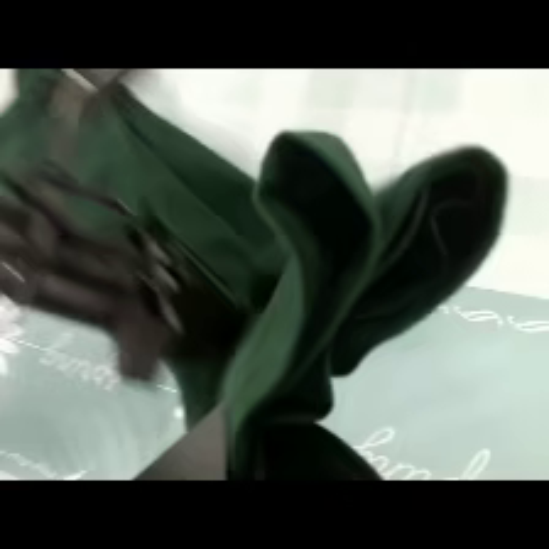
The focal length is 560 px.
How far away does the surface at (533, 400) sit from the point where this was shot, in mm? It's 375 mm away.
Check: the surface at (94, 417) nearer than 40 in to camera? Yes
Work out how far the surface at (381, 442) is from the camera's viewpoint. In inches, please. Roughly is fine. Maybe 16 in.
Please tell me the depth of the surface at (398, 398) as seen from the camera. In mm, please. Looks like 414 mm.
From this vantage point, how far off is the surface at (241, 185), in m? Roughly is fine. About 0.48 m from the camera.
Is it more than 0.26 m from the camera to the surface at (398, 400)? Yes
